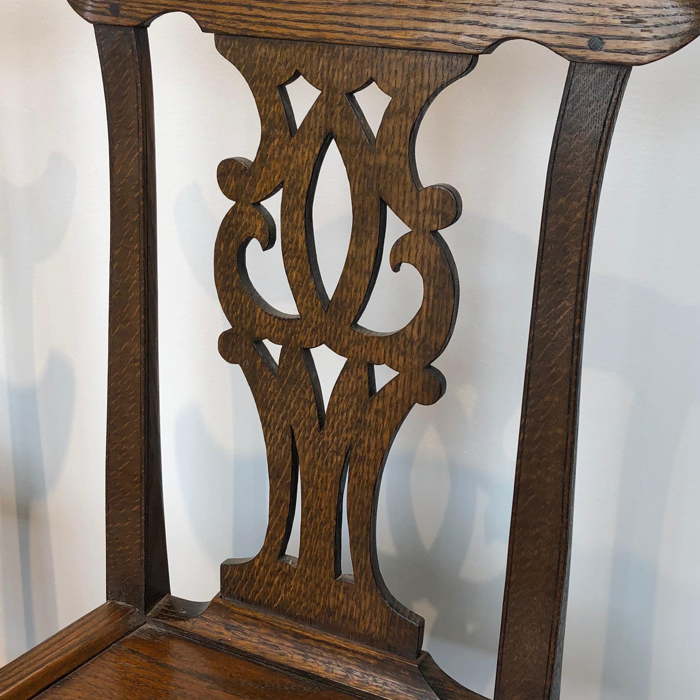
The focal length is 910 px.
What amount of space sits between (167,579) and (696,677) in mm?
520

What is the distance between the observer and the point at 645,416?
2.74ft

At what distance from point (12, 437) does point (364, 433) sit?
0.69 meters

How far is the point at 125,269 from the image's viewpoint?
761 millimetres

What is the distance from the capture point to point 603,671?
3.04 ft

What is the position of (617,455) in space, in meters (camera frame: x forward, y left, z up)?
(0.86, -0.25, -0.10)

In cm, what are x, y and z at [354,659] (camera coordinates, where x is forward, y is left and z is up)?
(72, 0, -25)

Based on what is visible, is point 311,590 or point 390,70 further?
point 311,590

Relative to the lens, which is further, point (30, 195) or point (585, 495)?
point (30, 195)

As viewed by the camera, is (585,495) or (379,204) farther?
(585,495)

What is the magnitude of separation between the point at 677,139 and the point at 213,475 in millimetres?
635

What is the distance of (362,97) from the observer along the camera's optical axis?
862mm

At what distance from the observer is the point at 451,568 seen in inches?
38.0

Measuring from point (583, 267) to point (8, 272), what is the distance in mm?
787

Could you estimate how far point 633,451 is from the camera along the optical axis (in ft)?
2.78

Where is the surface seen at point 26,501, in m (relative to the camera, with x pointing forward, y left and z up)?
(1.23, 0.44, -0.20)

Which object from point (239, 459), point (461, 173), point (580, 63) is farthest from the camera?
point (239, 459)

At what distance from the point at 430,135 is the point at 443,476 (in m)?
0.35

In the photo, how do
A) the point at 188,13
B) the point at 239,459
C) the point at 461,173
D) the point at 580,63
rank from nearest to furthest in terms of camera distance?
1. the point at 580,63
2. the point at 188,13
3. the point at 461,173
4. the point at 239,459

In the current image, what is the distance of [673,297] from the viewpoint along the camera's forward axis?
793 millimetres

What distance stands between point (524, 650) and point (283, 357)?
0.29 m

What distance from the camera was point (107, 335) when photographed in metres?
0.98

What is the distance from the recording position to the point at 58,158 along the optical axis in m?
1.05
